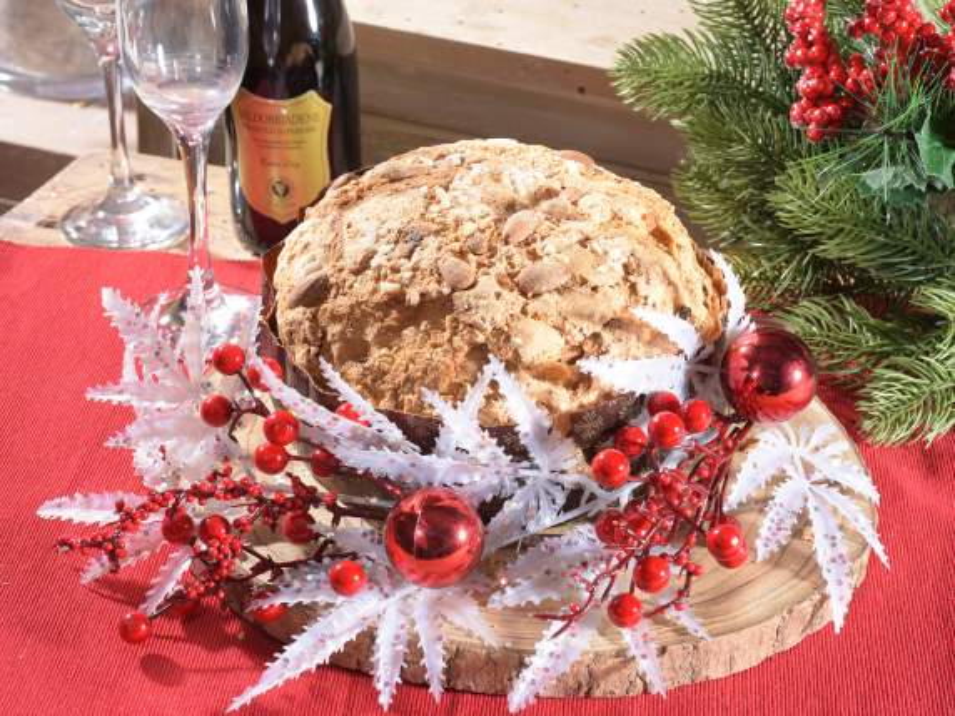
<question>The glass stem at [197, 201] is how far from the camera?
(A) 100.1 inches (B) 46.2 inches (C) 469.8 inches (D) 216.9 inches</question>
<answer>(B) 46.2 inches</answer>
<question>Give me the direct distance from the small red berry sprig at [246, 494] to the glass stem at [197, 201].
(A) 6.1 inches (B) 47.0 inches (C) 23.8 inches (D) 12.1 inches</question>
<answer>(D) 12.1 inches</answer>
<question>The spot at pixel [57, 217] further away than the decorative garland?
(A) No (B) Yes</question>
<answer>(B) Yes</answer>
